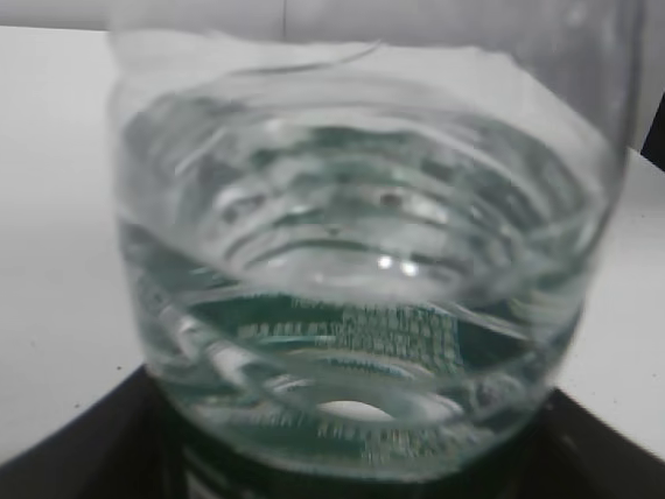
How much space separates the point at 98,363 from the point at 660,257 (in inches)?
9.91

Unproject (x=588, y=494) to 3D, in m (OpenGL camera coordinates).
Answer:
(0.029, -0.028, -0.068)

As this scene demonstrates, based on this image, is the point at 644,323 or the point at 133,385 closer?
the point at 133,385

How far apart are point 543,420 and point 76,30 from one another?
459 mm

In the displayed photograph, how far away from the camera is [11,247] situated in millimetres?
216

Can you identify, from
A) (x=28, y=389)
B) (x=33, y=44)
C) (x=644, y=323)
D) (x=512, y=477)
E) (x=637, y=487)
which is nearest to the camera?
(x=637, y=487)

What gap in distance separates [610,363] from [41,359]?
0.190 meters

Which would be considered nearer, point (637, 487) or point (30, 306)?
point (637, 487)

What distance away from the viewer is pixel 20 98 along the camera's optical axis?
13.04 inches

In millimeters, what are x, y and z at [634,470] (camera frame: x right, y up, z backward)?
(37, -27, -73)

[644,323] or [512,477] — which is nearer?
[512,477]

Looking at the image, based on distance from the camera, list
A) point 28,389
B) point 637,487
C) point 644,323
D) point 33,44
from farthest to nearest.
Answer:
1. point 33,44
2. point 644,323
3. point 28,389
4. point 637,487

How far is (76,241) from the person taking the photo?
224 millimetres

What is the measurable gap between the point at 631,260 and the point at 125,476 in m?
0.259

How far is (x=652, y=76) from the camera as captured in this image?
52.3 centimetres

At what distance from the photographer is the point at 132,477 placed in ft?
0.268

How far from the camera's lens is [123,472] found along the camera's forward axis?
0.256ft

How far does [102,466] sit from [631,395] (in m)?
0.179

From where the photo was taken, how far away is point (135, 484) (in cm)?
8.3

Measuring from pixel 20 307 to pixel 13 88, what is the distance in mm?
212

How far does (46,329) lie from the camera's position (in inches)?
7.24

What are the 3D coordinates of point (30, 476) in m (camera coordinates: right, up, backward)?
(-0.037, -0.027, -0.071)

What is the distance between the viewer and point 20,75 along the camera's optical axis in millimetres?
359
